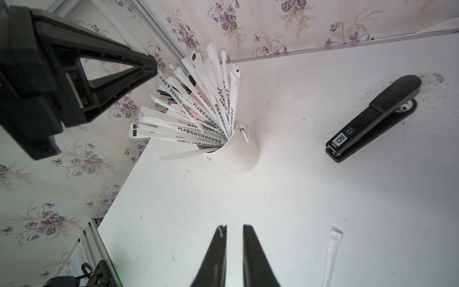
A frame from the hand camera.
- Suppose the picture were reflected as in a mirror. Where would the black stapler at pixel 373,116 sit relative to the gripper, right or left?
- left
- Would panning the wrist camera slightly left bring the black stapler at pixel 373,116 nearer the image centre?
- no
